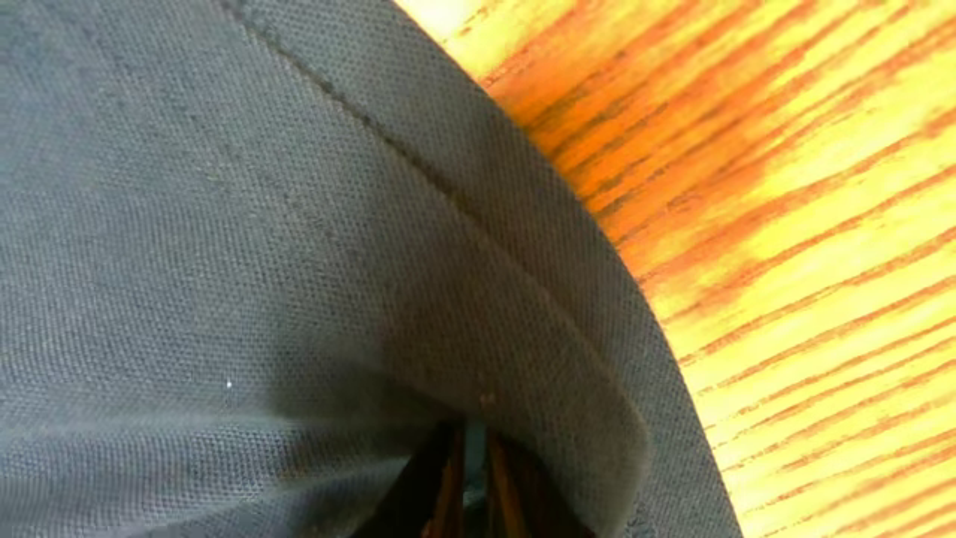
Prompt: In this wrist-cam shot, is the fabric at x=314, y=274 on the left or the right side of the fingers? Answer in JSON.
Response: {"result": "left"}

